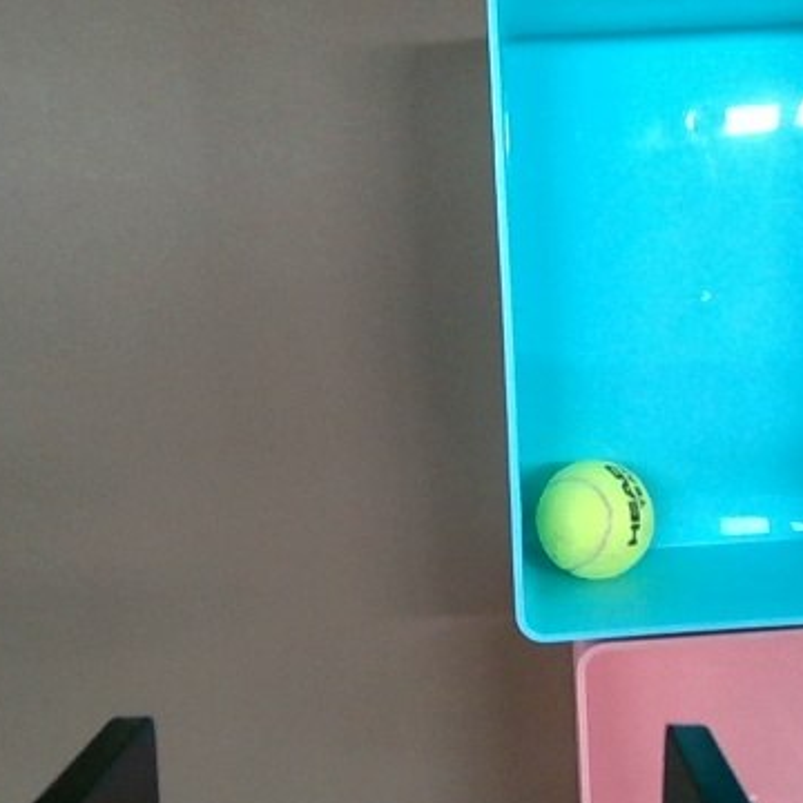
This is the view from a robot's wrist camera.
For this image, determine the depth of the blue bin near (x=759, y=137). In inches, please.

approximately 19.0 inches

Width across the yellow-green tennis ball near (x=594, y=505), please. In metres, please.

approximately 0.063 metres

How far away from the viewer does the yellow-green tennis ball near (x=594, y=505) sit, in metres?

approximately 0.464 metres

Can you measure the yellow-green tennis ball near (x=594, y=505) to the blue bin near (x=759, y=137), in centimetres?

approximately 22.7 centimetres

